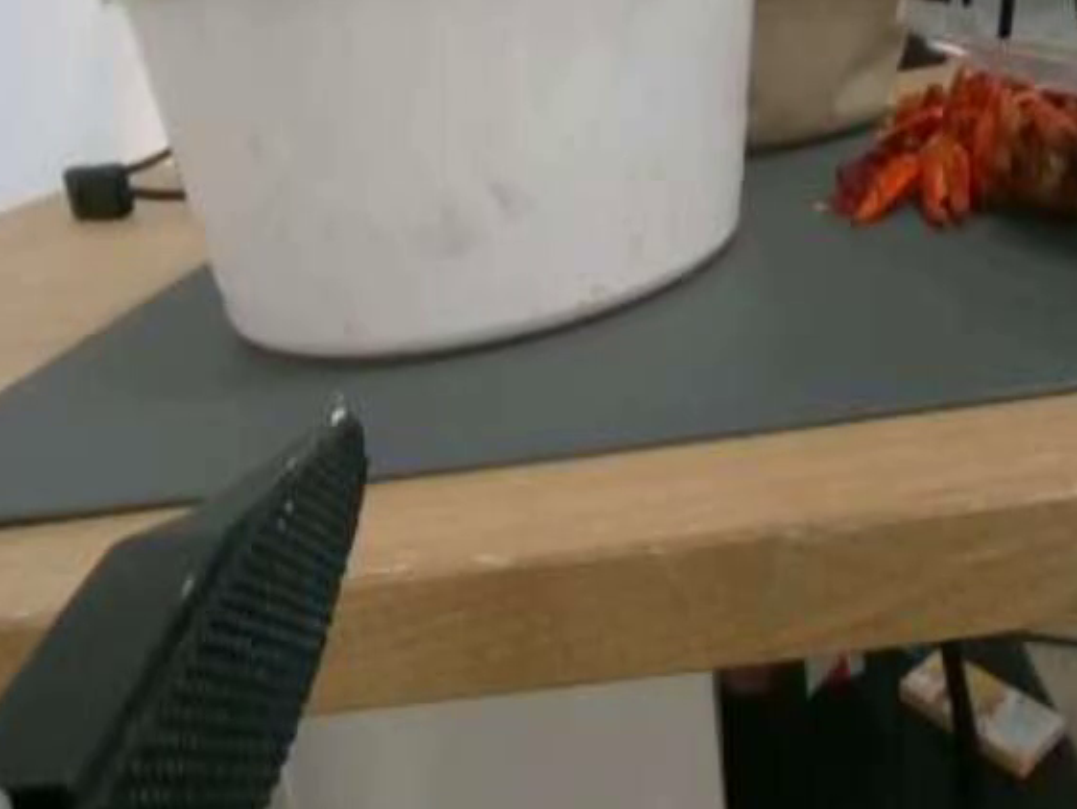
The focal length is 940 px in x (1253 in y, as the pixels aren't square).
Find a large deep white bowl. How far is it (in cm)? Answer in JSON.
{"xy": [452, 120], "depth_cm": 25.3}
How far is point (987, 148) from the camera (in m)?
0.337
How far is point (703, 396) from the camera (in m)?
0.219
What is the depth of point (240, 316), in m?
0.305
